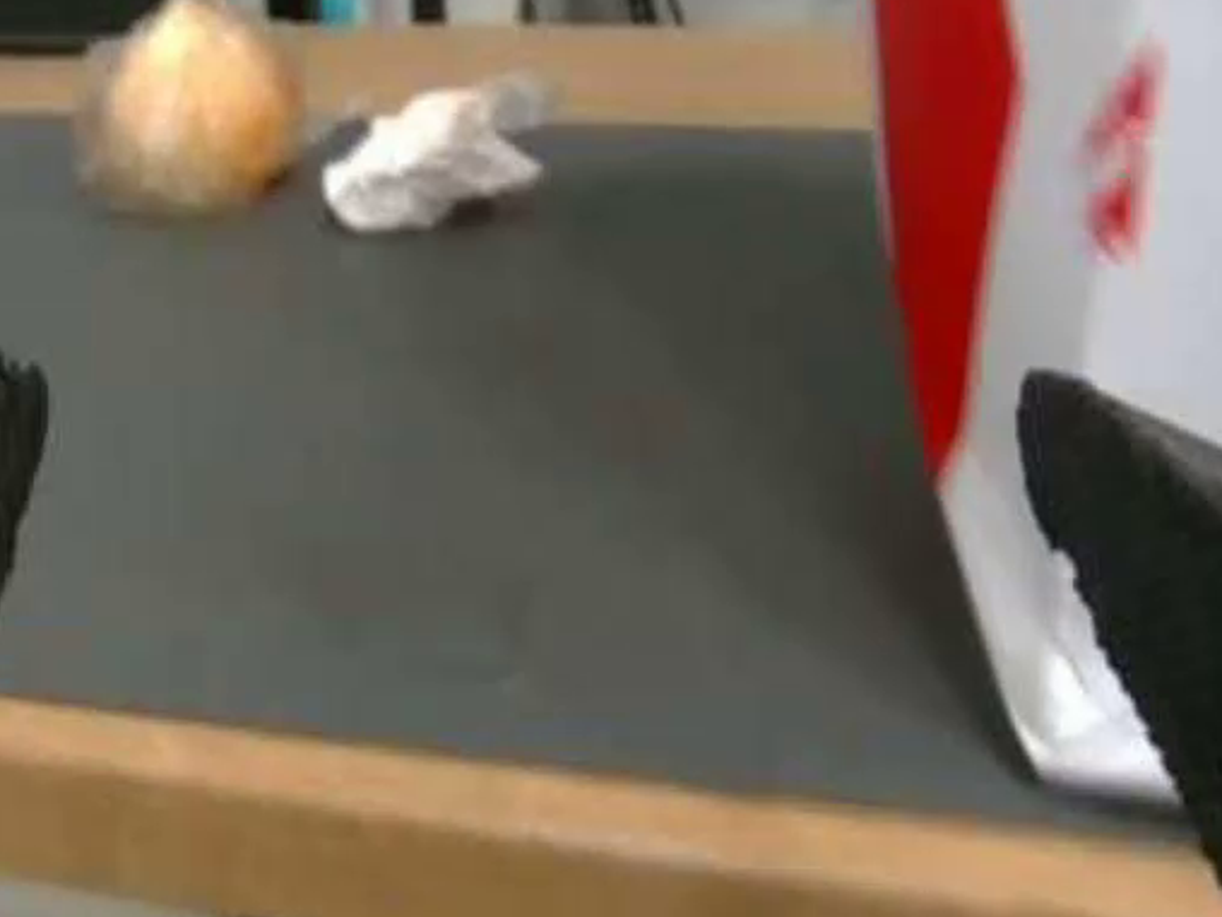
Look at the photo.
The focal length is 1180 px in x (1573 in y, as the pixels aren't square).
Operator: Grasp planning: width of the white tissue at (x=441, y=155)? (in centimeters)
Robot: 4.2 cm
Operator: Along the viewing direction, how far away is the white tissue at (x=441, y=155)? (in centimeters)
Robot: 43.3 cm
